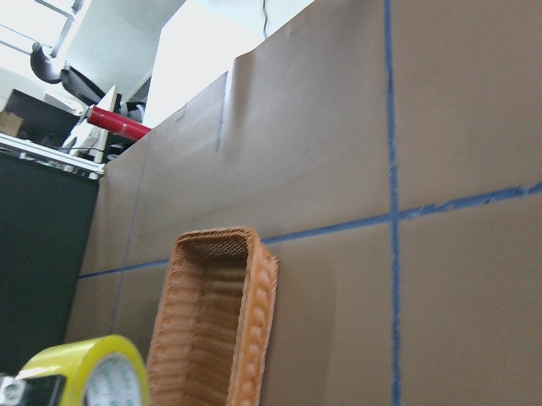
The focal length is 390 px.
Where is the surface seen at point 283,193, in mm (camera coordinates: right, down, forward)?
(17, -13, 595)

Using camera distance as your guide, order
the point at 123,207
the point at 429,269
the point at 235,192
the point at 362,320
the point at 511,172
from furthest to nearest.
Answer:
1. the point at 123,207
2. the point at 235,192
3. the point at 362,320
4. the point at 429,269
5. the point at 511,172

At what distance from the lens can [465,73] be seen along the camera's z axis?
1.350 feet

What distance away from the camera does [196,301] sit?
676 millimetres

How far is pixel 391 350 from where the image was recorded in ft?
1.289

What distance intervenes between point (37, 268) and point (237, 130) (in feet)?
3.066

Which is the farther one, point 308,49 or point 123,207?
point 123,207

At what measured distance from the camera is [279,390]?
1.617ft

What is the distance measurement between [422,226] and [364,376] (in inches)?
6.60

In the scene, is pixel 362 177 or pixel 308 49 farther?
pixel 308 49

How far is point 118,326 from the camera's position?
953mm

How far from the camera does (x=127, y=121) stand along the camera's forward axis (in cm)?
137.8

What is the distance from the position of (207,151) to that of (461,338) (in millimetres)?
617

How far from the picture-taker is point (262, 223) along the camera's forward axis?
2.020 feet

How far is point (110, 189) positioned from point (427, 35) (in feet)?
3.710

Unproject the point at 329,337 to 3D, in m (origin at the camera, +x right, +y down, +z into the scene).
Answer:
(0.067, 0.159, 0.455)

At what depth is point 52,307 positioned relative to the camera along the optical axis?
1.272 m

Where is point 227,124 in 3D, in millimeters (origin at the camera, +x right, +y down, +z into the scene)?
(-90, -156, 792)

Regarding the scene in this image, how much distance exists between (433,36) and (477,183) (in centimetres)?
19.5

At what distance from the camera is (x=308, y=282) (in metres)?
0.505

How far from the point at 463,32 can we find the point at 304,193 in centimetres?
27.1

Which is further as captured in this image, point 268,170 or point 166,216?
point 166,216

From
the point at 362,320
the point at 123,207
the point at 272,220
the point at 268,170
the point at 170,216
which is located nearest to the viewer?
the point at 362,320
